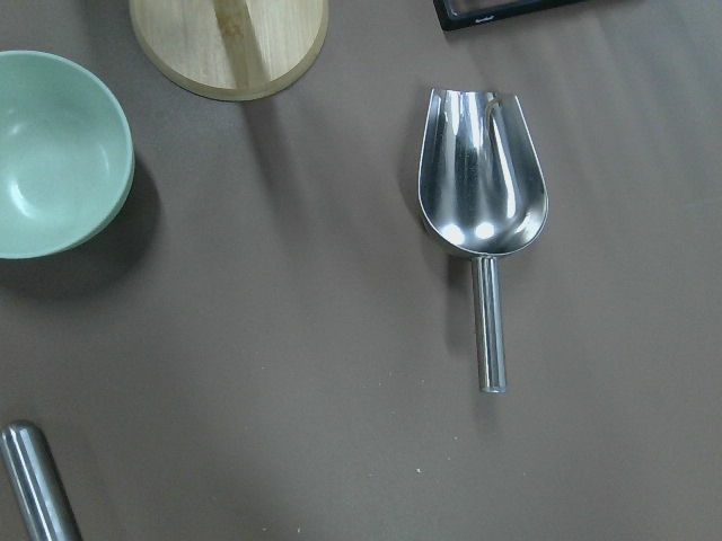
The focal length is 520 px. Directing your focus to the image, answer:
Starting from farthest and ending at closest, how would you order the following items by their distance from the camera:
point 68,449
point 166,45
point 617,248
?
1. point 617,248
2. point 166,45
3. point 68,449

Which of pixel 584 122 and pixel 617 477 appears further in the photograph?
pixel 584 122

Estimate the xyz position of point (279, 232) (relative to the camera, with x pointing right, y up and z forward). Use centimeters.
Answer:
(-6.3, 2.7, 39.6)

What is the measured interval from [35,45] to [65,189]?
0.382 feet

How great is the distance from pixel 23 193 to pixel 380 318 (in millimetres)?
272

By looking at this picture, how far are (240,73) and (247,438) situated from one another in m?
0.27

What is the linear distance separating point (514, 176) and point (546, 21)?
155mm

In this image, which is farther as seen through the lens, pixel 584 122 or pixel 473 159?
pixel 584 122

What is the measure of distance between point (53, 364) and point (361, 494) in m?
0.24

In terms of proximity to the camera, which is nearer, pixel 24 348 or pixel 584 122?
pixel 24 348

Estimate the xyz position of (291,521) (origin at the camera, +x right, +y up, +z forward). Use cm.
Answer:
(-5.1, -18.3, 37.7)

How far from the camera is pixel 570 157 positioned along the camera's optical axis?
0.43 m

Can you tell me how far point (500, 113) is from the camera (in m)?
0.40

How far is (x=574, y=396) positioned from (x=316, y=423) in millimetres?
204

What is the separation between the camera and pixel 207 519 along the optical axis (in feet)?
1.21

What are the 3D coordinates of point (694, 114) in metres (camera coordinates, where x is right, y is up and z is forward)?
(0.288, 0.134, 0.450)

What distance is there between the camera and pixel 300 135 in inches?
15.99

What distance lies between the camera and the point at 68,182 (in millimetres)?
373

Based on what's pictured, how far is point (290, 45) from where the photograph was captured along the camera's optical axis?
0.40 metres

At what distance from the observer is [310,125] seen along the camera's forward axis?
1.339ft

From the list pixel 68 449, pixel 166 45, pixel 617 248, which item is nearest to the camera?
pixel 68 449

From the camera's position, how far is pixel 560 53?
17.34 inches

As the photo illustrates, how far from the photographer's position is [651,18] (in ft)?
1.49
